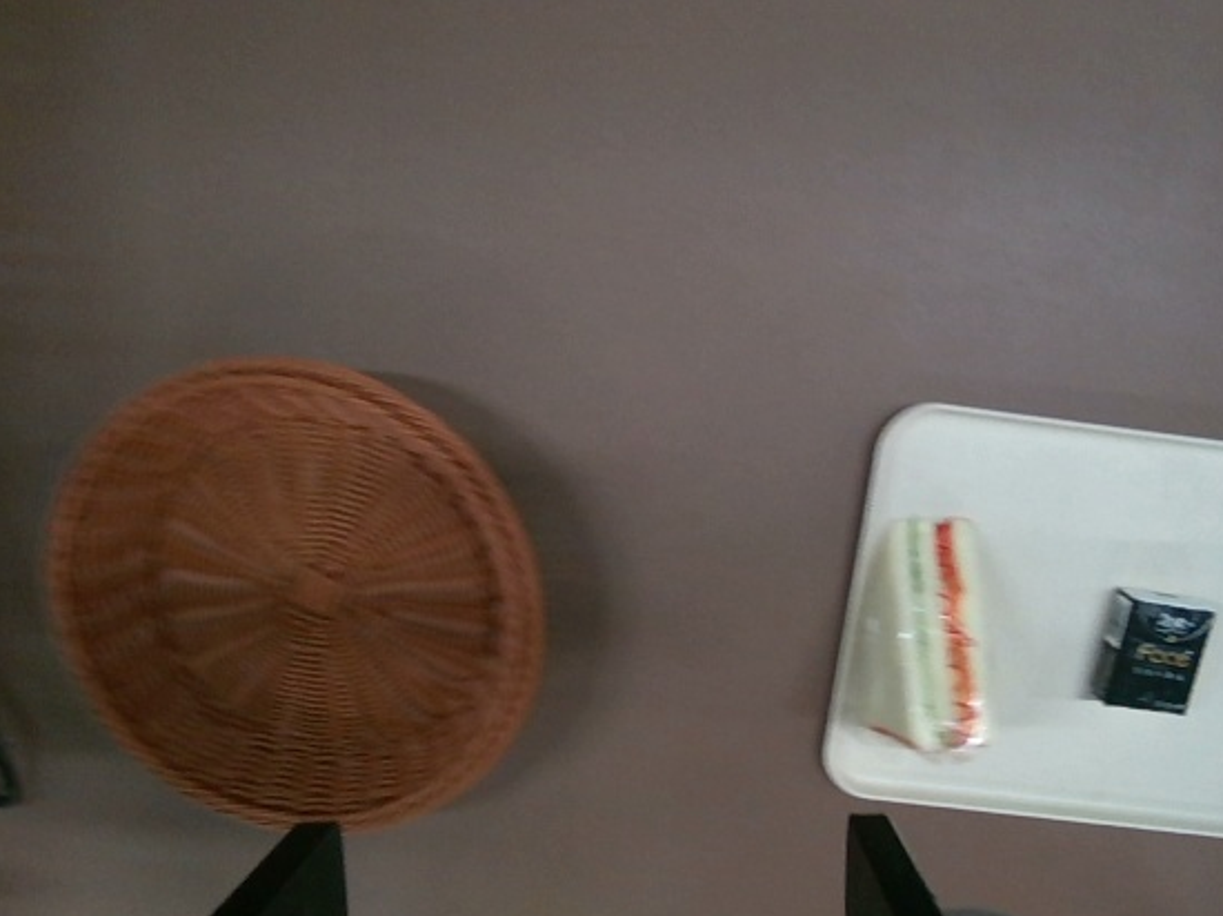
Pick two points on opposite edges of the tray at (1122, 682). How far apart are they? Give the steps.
True span ~ 26.9 cm
Opposite edges: (1105, 824), (1154, 433)
Apparent span = sqrt((1154 - 1105)**2 + (824 - 433)**2) = 394 px
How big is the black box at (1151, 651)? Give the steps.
True span ~ 7.4 cm
Opposite edges: (1137, 708), (1165, 595)
Apparent span = sqrt((1165 - 1137)**2 + (708 - 595)**2) = 116 px
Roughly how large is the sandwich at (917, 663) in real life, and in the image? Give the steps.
True span ~ 15.7 cm
Opposite edges: (917, 519), (917, 750)
Apparent span = 750 - 519 = 231 px
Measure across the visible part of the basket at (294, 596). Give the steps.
True span ~ 29.1 cm
Opposite edges: (50, 593), (541, 593)
Apparent span = 541 - 50 = 491 px
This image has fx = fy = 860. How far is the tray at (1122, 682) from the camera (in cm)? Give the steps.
Depth = focal length * true span / apparent span = 860 * 26.9 / 394 = 58.7 cm
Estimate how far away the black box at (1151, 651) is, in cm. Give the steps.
Depth = focal length * true span / apparent span = 860 * 7.4 / 116 = 54.9 cm
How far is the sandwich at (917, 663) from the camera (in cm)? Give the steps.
Depth = focal length * true span / apparent span = 860 * 15.7 / 231 = 58.5 cm
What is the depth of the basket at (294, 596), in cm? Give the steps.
Depth = focal length * true span / apparent span = 860 * 29.1 / 491 = 51.0 cm
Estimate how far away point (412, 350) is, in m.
0.519
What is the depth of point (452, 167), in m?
0.494
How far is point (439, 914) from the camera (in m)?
0.618
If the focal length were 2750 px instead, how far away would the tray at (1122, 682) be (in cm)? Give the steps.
Depth = focal length * true span / apparent span = 2750 * 26.9 / 394 = 187.8 cm
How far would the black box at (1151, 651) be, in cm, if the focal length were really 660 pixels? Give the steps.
Depth = focal length * true span / apparent span = 660 * 7.4 / 116 = 42.1 cm
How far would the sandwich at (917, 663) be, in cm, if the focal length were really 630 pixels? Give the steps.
Depth = focal length * true span / apparent span = 630 * 15.7 / 231 = 42.8 cm
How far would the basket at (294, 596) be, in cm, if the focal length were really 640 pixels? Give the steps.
Depth = focal length * true span / apparent span = 640 * 29.1 / 491 = 37.9 cm
